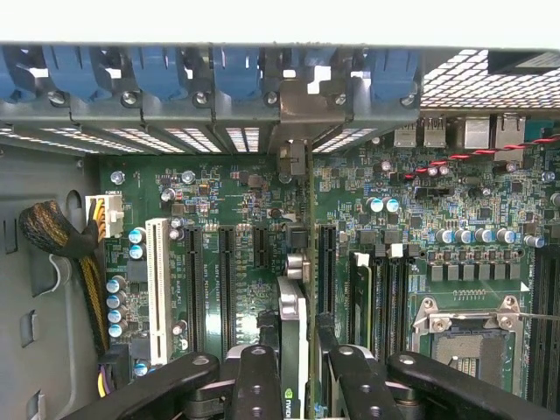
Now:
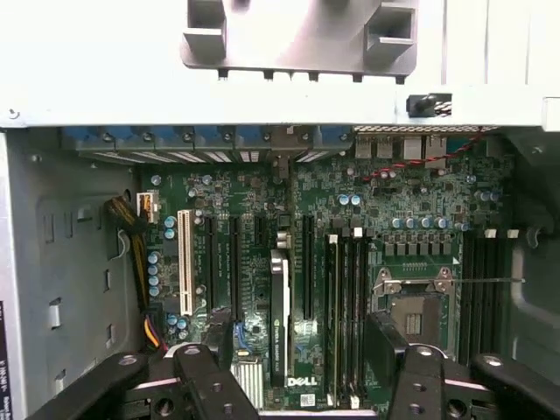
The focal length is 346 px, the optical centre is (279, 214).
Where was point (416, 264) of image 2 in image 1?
[471, 292]
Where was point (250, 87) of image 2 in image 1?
out of view
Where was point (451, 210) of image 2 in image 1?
[519, 219]
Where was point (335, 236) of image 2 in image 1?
[366, 256]
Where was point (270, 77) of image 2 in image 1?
hidden
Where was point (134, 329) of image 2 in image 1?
[84, 386]
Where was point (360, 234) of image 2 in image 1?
[399, 254]
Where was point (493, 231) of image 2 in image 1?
out of view
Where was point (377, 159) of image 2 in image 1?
[421, 149]
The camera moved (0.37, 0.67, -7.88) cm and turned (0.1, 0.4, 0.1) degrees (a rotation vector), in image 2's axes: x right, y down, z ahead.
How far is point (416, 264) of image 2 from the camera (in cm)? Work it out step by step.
Match in image 1: (471, 292)
Lens distortion: small
With the camera's turn undone = (471, 292) rotated by (-0.1, -0.4, -0.1) degrees = (468, 292)
Shift in x = 468 - 416 = 52 px
Pixels from centre = 468 - 279 = 189 px
Depth = (focal length * move right - pixels from centre * move ahead) / shift = (346 * 0.37 - 189 * (-7.88)) / 52 = (128.02 - (-1489.32)) / 52 = 1617.34 / 52 = 31.1 cm
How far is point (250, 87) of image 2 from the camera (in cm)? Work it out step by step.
Match in image 1: out of view, so can't triangulate
Estimated depth: about 13.7 cm
